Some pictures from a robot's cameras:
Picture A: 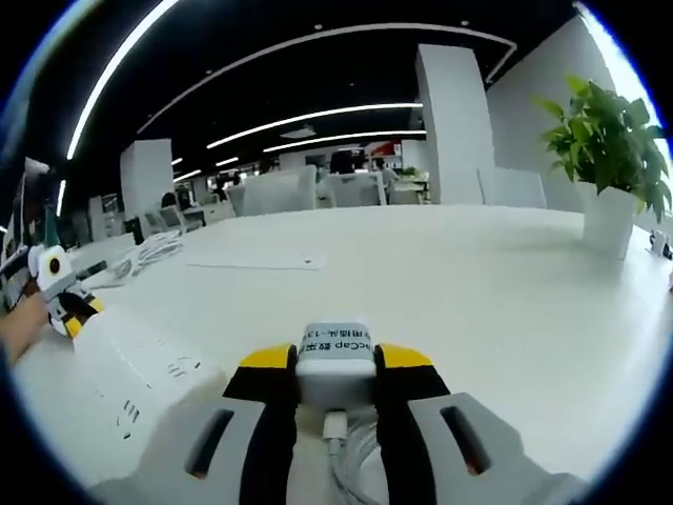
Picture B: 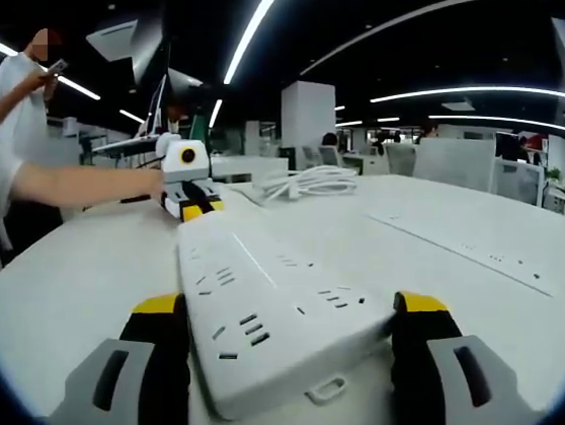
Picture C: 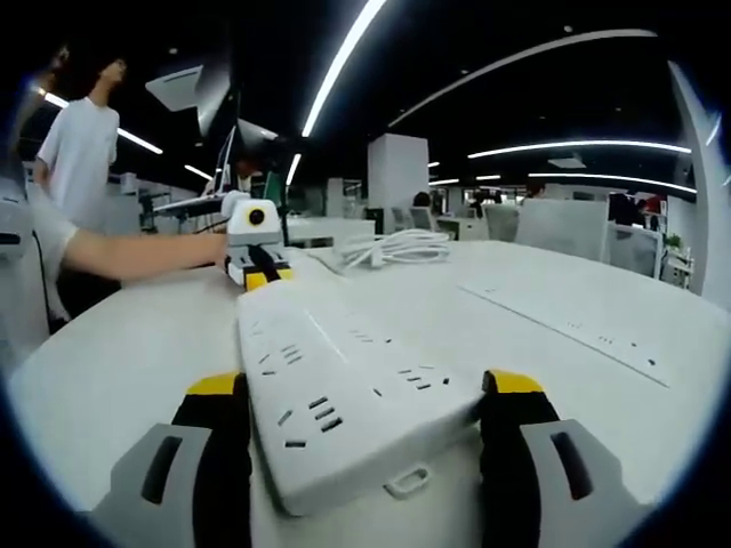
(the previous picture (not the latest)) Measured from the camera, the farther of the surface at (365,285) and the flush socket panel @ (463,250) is the flush socket panel @ (463,250).
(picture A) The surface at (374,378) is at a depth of 3.3 inches.
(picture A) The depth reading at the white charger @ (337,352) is 3.6 inches.
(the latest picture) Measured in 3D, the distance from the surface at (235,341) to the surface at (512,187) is 235.2 inches.
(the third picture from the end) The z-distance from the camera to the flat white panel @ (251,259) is 14.4 inches.
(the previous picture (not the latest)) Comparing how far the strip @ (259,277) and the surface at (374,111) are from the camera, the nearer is the strip @ (259,277).
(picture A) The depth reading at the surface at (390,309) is 7.6 inches.
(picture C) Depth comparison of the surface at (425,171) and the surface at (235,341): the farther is the surface at (425,171).
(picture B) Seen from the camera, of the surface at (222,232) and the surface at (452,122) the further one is the surface at (452,122).
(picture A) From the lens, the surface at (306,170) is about 41.6 inches away.
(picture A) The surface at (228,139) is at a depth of 173.9 inches.
